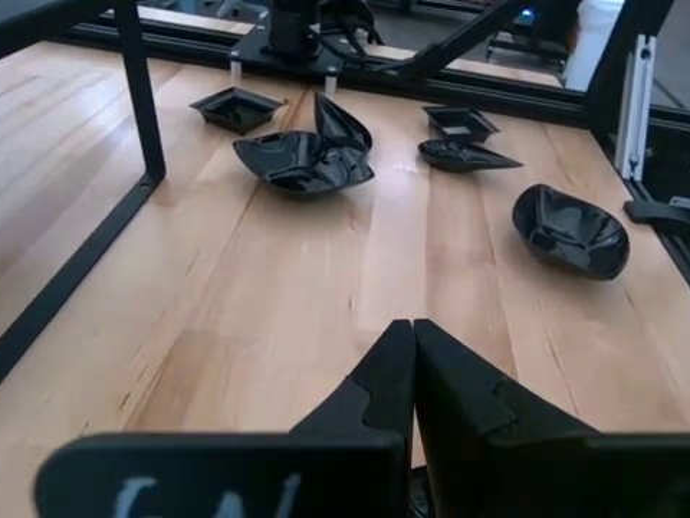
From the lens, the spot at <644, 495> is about 3 cm away.
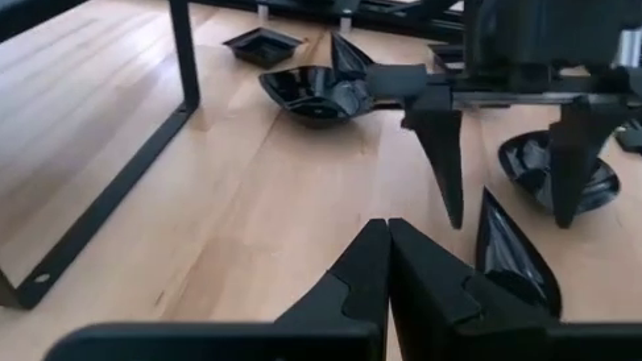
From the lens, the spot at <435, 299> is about 7 cm away.
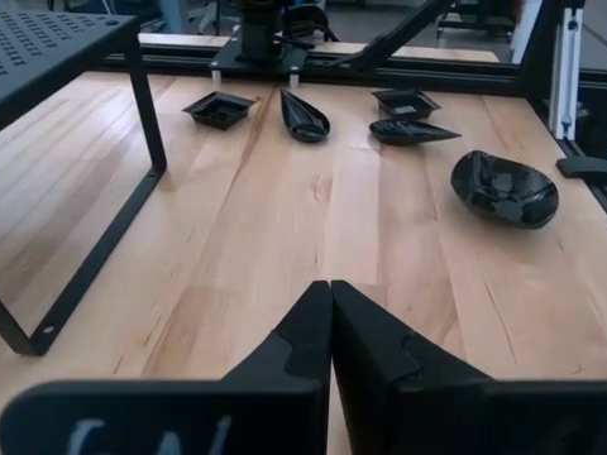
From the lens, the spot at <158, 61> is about 58 cm away.
